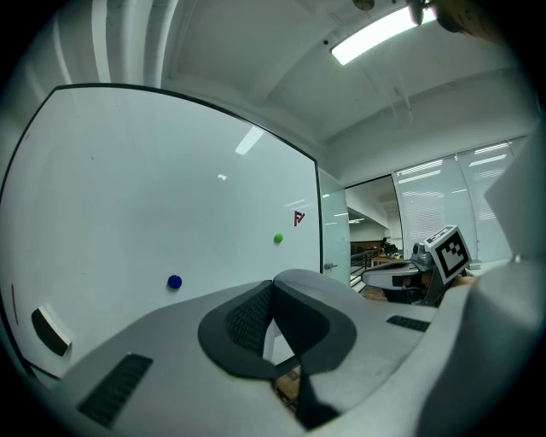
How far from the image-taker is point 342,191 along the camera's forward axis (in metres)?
2.340

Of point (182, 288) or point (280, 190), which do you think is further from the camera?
point (280, 190)

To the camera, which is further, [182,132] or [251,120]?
[251,120]

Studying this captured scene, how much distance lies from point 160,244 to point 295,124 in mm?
2605

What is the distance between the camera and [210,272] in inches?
10.66

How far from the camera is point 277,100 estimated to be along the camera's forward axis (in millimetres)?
1667

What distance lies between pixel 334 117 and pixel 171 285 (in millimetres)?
3013

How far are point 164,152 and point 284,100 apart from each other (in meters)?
2.333

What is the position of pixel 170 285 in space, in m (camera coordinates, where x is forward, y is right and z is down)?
(0.212, -0.219, 0.142)

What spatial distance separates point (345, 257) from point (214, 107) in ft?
8.172

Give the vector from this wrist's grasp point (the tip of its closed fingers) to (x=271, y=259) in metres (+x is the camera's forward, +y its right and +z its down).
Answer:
(0.269, -0.013, 0.069)

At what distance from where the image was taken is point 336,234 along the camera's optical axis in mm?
1952

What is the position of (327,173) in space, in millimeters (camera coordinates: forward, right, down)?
(2077, 934, -782)

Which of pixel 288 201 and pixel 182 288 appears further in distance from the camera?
pixel 288 201

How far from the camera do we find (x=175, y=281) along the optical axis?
220mm

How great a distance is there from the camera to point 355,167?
85.47 inches

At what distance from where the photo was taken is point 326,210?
6.111ft

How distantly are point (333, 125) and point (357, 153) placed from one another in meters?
0.731

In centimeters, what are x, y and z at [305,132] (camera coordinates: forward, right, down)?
(217.0, 62.2, -165.4)

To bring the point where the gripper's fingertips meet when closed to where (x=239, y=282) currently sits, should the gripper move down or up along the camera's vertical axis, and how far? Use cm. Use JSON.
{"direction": "down", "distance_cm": 11.5}

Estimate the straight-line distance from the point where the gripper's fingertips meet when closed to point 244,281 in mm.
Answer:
252

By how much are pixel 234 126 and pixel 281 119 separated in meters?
1.983

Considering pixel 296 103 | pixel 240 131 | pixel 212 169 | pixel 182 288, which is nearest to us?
pixel 182 288

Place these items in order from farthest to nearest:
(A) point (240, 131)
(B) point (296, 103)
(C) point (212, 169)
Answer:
(B) point (296, 103), (A) point (240, 131), (C) point (212, 169)

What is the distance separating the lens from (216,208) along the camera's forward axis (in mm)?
301

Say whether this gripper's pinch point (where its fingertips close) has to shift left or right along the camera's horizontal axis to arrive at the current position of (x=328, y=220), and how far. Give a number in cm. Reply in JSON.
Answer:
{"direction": "right", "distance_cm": 81.5}

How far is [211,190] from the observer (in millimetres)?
298
